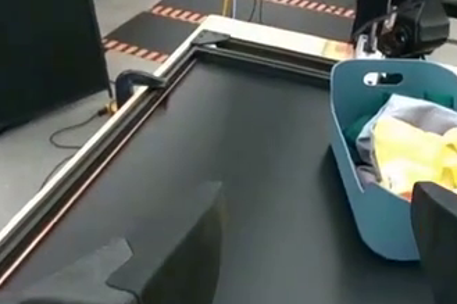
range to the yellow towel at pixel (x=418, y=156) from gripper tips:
0.418 metres
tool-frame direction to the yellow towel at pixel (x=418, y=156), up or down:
down
